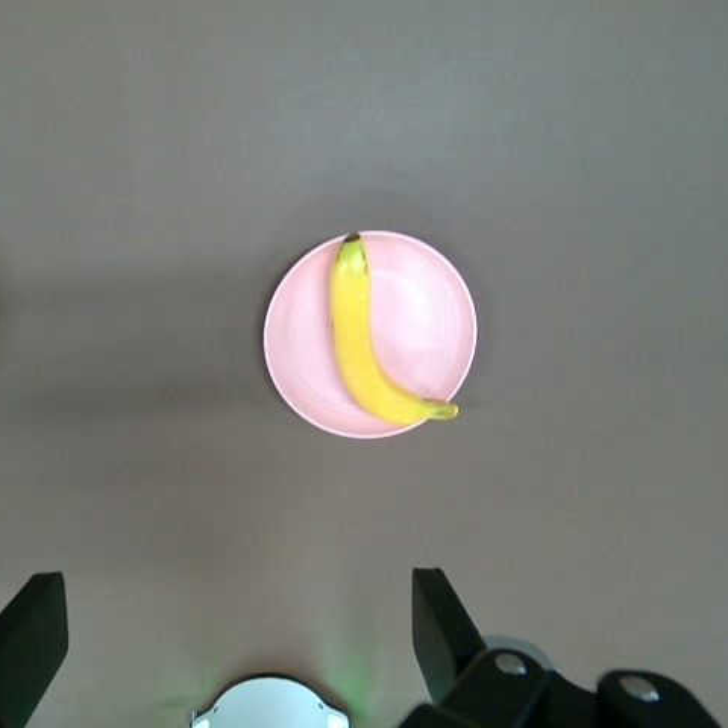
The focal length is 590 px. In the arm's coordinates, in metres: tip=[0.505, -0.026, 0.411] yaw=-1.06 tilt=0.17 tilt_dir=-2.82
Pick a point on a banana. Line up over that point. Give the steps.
Banana: at (387, 401)
Spot straight below the gripper: (275, 310)
Error right in the image ~ 0.107 m
Error up in the image ~ -0.086 m
Image right, in the arm's axes = (cos(yaw), sin(yaw)) = (cos(-1.06), sin(-1.06)) = (0.489, -0.872)
Image up, in the arm's axes = (-sin(yaw), cos(yaw)) = (0.872, 0.489)
Move = error right * image right + error up * image up = 0.107 * (0.489, -0.872) + (-0.086) * (0.872, 0.489) = (-0.023, -0.135) m
Target = tip + move = (0.505, -0.026) + (-0.023, -0.135) = (0.482, -0.161) m
Length of the move = sqrt((-0.023)**2 + (-0.135)**2) = 0.137 m
Lined up to begin with (within 0.02 m)? 0.137 >= 0.02, so no
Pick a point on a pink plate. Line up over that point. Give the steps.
Pink plate: at (423, 317)
Spot straight below the gripper: (275, 310)
Error right in the image ~ 0.142 m
Error up in the image ~ -0.010 m
Image right, in the arm's axes = (cos(yaw), sin(yaw)) = (cos(-1.06), sin(-1.06)) = (0.489, -0.872)
Image up, in the arm's axes = (-sin(yaw), cos(yaw)) = (0.872, 0.489)
Move = error right * image right + error up * image up = 0.142 * (0.489, -0.872) + (-0.010) * (0.872, 0.489) = (0.061, -0.129) m
Target = tip + move = (0.505, -0.026) + (0.061, -0.129) = (0.566, -0.155) m
Length of the move = sqrt(0.061**2 + (-0.129)**2) = 0.143 m
Lined up to begin with (within 0.02 m)? 0.143 >= 0.02, so no
